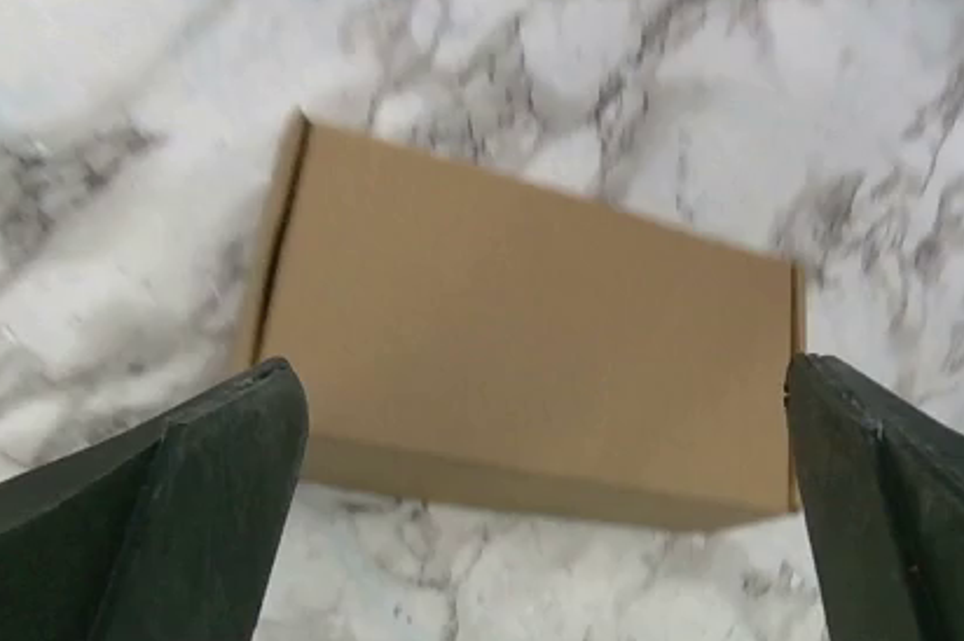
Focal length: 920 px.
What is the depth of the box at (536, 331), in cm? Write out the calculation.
Actual span ~ 10.1 cm
Edges: (492, 506), (570, 197)
Span in pixels = sqrt((570 - 492)**2 + (506 - 197)**2) = 319 px
Distance from the camera = focal length * actual span / span in pixels = 920 * 10.1 / 319 = 29.1 cm
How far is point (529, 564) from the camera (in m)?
0.307
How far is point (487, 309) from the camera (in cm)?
27.2
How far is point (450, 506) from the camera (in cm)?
30.2
